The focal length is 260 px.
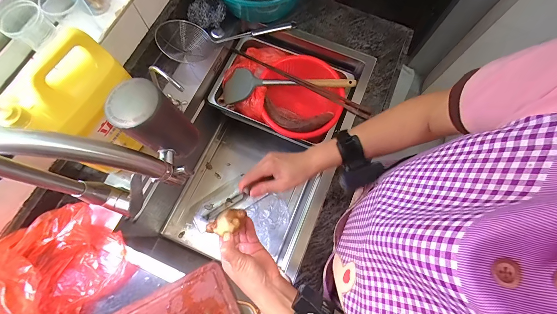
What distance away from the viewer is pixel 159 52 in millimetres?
621

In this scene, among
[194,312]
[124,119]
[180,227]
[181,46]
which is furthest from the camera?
[180,227]

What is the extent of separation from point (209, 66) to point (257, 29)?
0.17 meters

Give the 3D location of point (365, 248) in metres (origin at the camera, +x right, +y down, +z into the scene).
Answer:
(0.094, 0.099, 0.281)

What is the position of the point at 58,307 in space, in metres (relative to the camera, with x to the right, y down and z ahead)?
(-0.401, 0.275, 0.475)

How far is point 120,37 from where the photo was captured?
0.56 meters

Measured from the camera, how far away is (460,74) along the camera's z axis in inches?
53.04

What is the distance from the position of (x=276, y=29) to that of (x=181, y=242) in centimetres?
63.2

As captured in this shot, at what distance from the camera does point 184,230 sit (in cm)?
74.0

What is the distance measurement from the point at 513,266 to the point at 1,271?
26.69 inches

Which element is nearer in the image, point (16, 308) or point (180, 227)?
point (16, 308)

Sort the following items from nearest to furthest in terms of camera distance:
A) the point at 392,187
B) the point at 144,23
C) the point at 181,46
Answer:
the point at 392,187, the point at 144,23, the point at 181,46

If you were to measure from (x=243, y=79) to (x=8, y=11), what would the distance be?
42.7 centimetres

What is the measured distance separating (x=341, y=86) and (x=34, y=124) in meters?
0.61

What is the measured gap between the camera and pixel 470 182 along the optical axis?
21.9 centimetres

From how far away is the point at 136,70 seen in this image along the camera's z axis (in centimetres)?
60.3

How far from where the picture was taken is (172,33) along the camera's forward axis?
0.64 m

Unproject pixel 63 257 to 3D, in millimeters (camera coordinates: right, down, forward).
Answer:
(-431, 201, 520)

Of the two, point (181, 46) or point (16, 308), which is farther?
point (181, 46)

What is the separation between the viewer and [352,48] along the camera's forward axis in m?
0.69

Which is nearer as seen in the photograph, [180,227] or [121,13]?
[121,13]

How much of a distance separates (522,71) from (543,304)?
7.49 inches

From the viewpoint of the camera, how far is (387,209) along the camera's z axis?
278 mm
